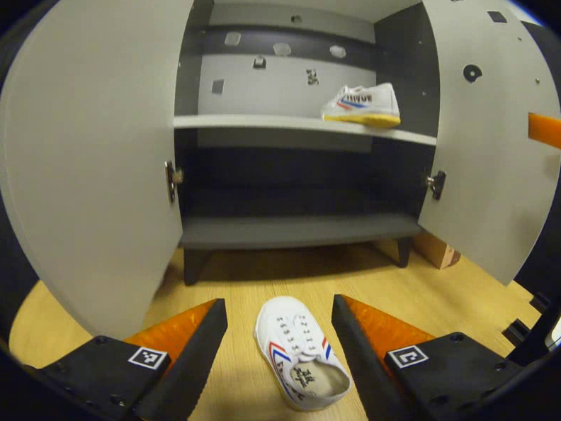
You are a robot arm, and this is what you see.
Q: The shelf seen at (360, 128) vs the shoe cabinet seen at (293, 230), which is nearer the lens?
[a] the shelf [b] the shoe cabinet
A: a
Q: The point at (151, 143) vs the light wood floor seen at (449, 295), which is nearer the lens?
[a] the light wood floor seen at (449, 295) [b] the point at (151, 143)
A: b
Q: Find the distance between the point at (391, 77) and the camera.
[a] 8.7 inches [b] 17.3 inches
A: b
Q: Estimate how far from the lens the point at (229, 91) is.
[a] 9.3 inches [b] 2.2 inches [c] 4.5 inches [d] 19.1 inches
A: d
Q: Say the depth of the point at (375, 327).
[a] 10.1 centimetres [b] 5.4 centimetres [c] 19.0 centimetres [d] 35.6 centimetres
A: a
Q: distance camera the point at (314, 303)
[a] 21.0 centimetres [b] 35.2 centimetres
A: b
